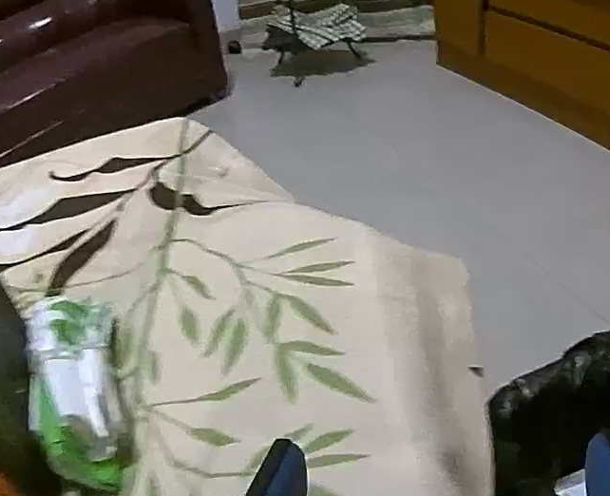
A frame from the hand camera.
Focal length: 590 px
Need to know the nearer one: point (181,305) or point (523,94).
Point (181,305)
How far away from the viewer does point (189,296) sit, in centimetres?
24.0 centimetres
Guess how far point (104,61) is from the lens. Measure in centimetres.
177.0 centimetres
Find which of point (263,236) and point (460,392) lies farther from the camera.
Point (263,236)
